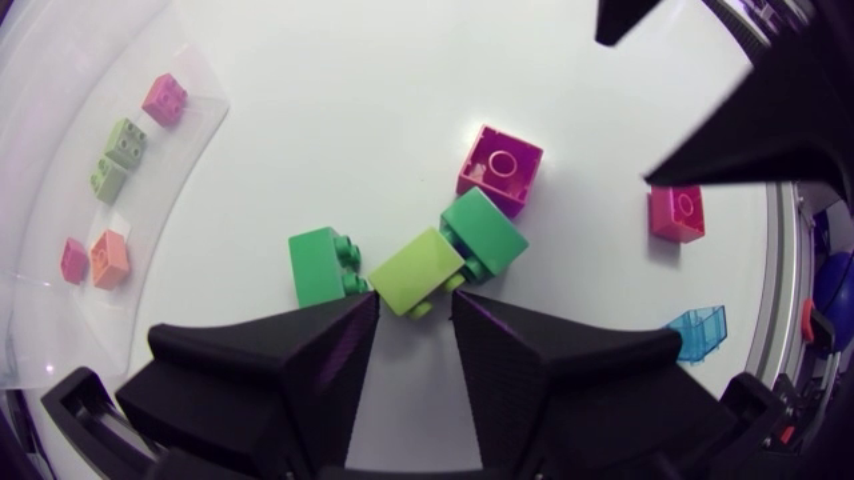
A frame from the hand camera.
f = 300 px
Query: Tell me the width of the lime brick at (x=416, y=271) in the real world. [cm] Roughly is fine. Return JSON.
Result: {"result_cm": 2}
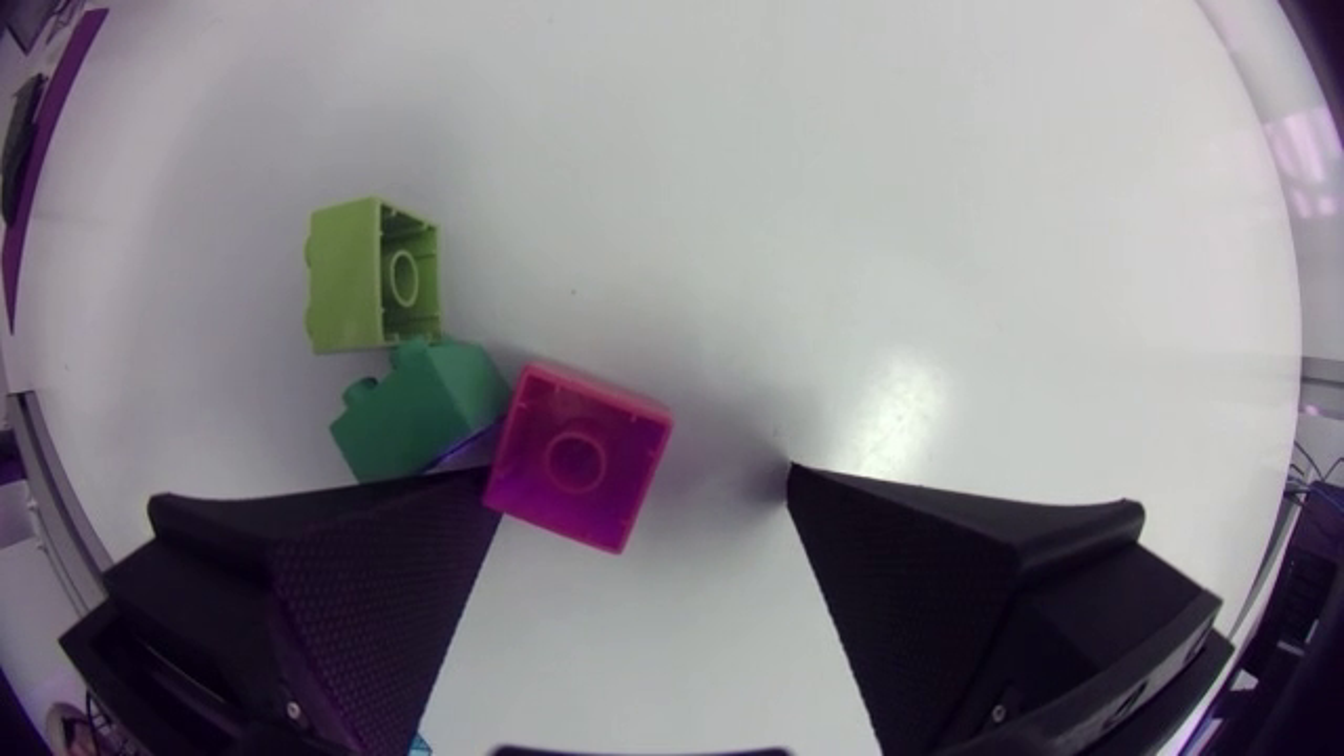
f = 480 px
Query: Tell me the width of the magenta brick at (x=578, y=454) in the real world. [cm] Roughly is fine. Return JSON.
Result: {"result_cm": 3}
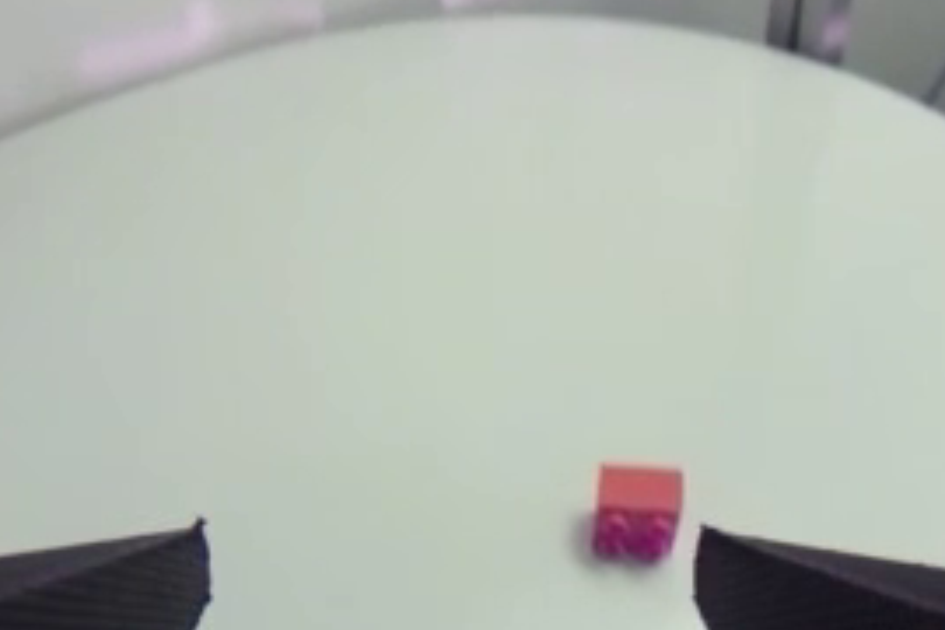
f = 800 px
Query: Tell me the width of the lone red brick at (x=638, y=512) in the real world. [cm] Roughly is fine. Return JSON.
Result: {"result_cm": 3}
